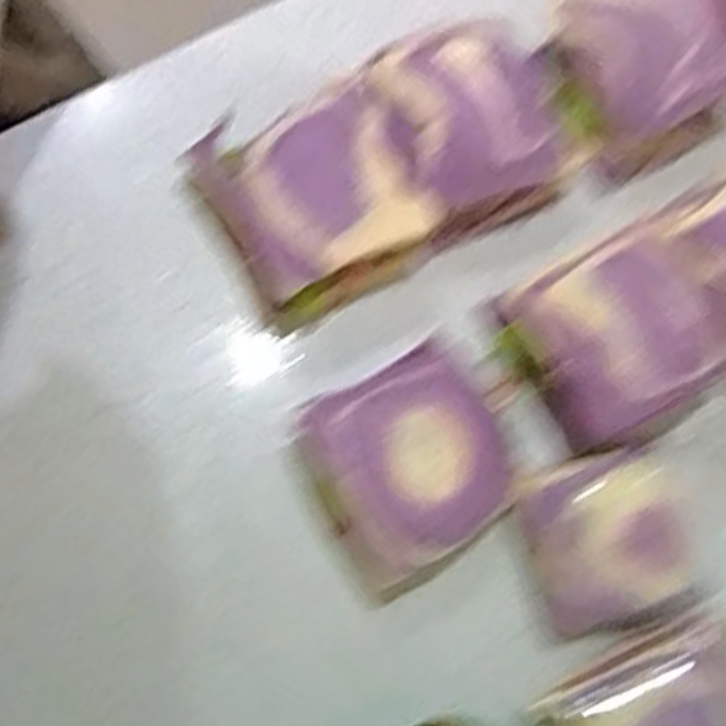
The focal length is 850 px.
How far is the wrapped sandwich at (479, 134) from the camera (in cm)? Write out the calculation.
Opposite edges: (435, 28), (516, 221)
Real size ≈ 13.7 cm
Apparent size = sqrt((516 - 435)^2 + (221 - 28)^2) = 209 px
Depth = focal length * real size / apparent size = 850 * 13.7 / 209 = 55.7 cm
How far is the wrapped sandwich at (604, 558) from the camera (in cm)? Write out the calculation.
Opposite edges: (584, 457), (623, 631)
Real size ≈ 10.9 cm
Apparent size = sqrt((623 - 584)^2 + (631 - 457)^2) = 178 px
Depth = focal length * real size / apparent size = 850 * 10.9 / 178 = 52.1 cm
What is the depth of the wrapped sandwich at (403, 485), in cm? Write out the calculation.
Opposite edges: (330, 390), (429, 579)
Real size ≈ 12.9 cm
Apparent size = sqrt((429 - 330)^2 + (579 - 390)^2) = 213 px
Depth = focal length * real size / apparent size = 850 * 12.9 / 213 = 51.5 cm
